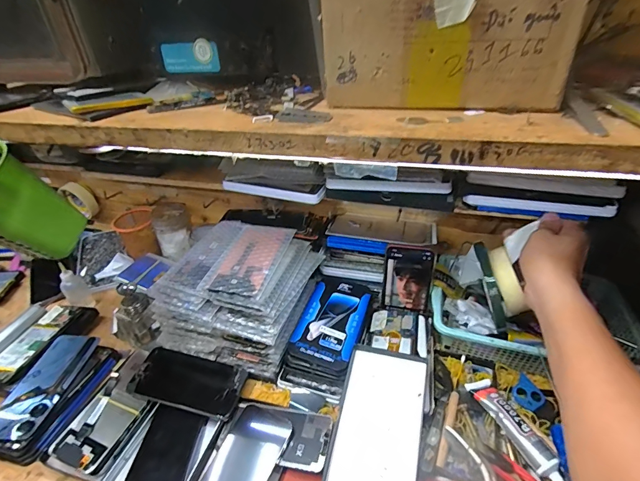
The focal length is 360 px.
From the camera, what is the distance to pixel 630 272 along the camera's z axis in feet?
1.91

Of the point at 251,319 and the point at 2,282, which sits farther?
the point at 2,282

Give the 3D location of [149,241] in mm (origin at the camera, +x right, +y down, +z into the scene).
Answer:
(-360, 2, 754)

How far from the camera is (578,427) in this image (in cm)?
28.1

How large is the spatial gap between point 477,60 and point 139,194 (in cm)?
73.6

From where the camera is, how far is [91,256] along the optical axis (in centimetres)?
77.3

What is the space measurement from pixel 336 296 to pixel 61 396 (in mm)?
409

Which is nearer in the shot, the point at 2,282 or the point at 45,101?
the point at 45,101

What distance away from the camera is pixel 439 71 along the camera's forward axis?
24.9 centimetres

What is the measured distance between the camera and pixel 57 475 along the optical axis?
1.418ft

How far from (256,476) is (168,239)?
48.1cm

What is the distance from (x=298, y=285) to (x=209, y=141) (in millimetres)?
314

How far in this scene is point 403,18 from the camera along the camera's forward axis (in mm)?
238

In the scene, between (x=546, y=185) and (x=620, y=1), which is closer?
(x=620, y=1)

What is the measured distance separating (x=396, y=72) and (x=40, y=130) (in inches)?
11.62

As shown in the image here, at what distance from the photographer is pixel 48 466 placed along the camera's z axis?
437mm

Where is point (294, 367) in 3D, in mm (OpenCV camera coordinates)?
(-36, 183, 515)

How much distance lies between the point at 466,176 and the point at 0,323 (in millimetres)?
825

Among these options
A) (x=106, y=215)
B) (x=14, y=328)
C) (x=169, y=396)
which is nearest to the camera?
(x=169, y=396)

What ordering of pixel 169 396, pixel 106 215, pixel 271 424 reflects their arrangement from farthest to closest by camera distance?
pixel 106 215 > pixel 169 396 > pixel 271 424

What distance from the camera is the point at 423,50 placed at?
24.4 centimetres

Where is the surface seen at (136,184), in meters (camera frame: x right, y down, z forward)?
(-0.384, -0.117, 0.745)

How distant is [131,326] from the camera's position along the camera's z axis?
555 mm
